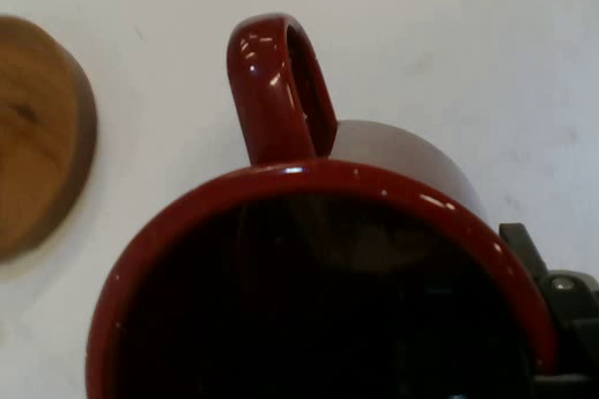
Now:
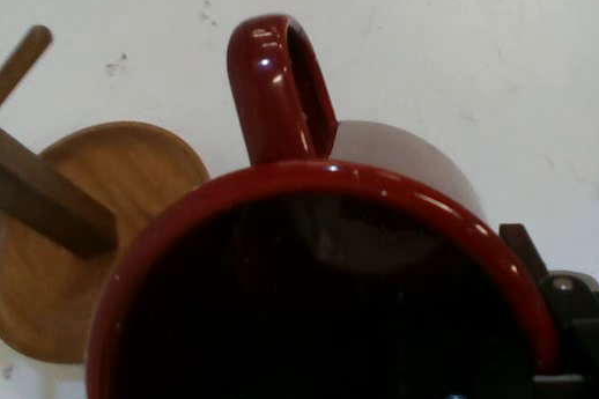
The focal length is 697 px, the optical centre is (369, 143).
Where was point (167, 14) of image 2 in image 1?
out of view
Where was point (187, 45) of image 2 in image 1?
out of view
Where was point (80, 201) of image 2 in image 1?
out of view
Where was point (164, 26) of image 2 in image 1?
out of view
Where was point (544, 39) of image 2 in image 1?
out of view
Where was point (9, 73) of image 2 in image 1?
out of view
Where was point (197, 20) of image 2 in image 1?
out of view
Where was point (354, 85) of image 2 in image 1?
out of view
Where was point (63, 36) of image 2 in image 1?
out of view
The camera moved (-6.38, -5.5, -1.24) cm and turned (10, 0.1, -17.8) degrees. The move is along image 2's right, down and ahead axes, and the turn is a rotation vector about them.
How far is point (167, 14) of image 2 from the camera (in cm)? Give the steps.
In image 1: out of view, so can't triangulate
Estimated depth ≈ 50.2 cm
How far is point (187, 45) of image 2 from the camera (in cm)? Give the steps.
In image 1: out of view, so can't triangulate
Estimated depth ≈ 48.2 cm
